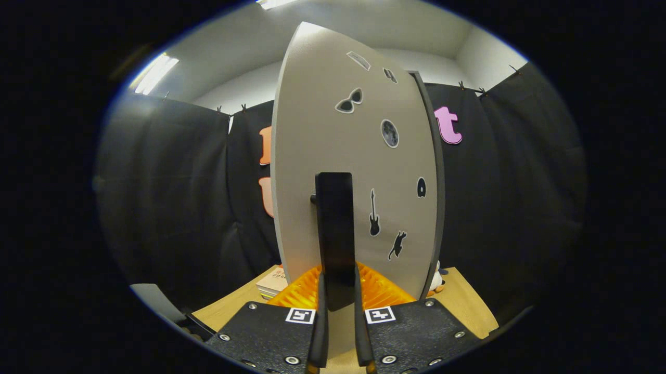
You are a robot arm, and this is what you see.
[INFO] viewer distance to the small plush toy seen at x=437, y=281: 56 centimeters
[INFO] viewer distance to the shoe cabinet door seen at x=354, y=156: 19 centimeters
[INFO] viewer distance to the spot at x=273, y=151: 14 centimeters
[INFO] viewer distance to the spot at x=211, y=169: 95 centimeters
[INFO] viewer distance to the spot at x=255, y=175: 104 centimeters
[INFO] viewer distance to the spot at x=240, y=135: 108 centimeters
